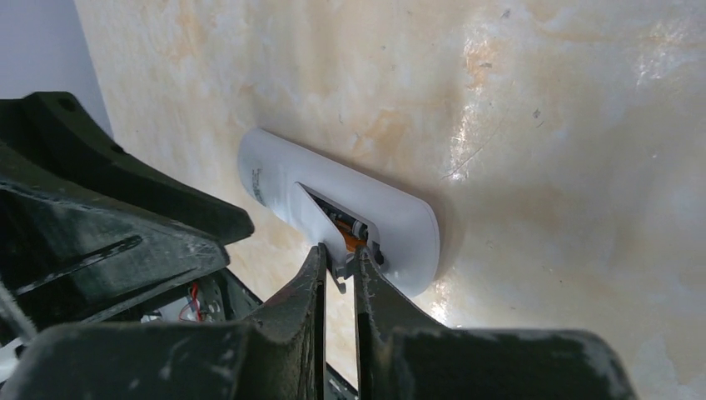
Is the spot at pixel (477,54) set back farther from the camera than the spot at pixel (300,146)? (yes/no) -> no
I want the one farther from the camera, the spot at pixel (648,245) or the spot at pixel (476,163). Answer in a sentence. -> The spot at pixel (476,163) is farther.
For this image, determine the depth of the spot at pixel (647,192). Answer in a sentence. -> The camera is 0.092 metres from the spot at pixel (647,192).
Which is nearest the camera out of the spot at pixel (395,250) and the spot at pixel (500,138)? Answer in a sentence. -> The spot at pixel (500,138) is nearer the lens.
